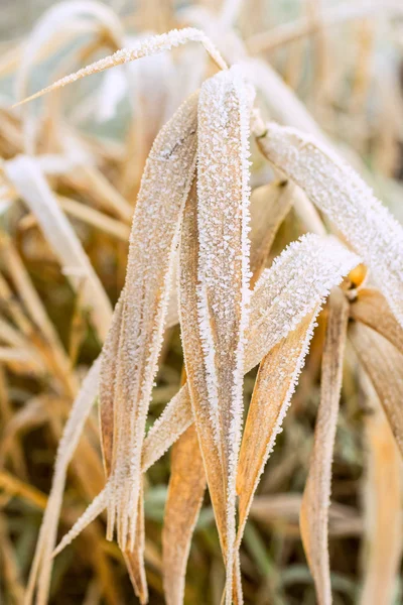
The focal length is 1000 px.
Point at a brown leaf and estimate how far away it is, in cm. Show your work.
Location: (144, 308)
Endpoints: (120, 546), (188, 98)
Apparent size = √((188 - 120)² + (546 - 98)²) = 453 px
Real size ≈ 16.0 cm
Distance from the camera = focal length · real size / apparent size = 1000 · 16.0 / 453 = 35.3 cm
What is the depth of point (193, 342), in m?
0.34
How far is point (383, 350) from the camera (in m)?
0.41
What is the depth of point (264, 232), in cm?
40.9
